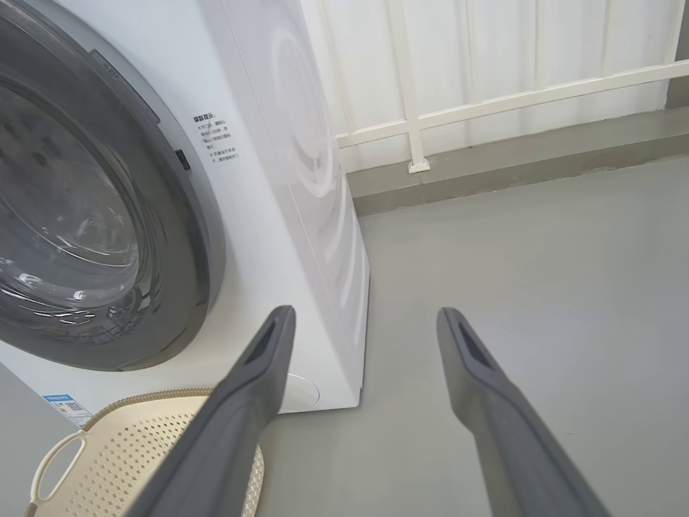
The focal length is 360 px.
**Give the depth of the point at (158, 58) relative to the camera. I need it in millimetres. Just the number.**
331

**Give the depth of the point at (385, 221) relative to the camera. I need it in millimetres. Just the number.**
1179

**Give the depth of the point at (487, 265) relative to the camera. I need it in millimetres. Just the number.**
851

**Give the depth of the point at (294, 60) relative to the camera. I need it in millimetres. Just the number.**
537

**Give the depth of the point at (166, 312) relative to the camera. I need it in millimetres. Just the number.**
440

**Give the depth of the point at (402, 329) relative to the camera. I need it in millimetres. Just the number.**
750

